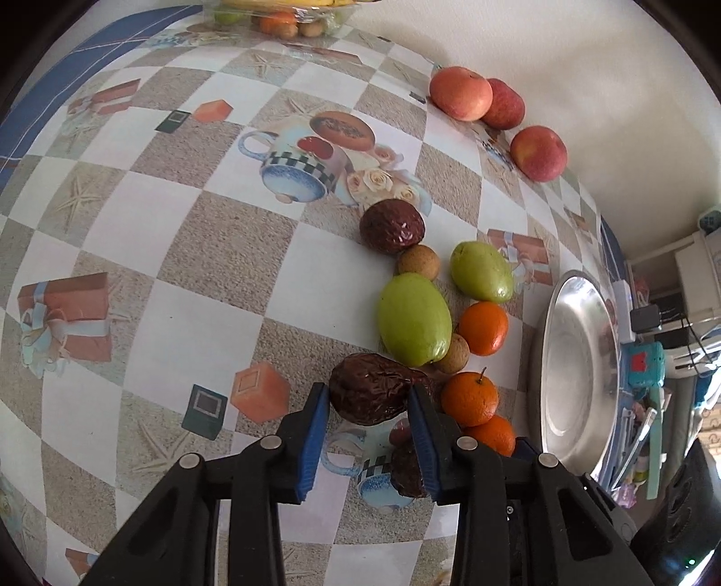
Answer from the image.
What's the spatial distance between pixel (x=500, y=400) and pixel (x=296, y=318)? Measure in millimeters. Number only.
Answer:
163
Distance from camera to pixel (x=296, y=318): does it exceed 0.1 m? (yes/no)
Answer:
yes
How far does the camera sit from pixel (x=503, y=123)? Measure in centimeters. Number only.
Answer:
26.6
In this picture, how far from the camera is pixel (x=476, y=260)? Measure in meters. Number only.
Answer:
0.163
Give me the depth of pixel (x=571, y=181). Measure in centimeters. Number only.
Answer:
34.7
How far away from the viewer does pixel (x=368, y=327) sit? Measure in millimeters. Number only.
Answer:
160
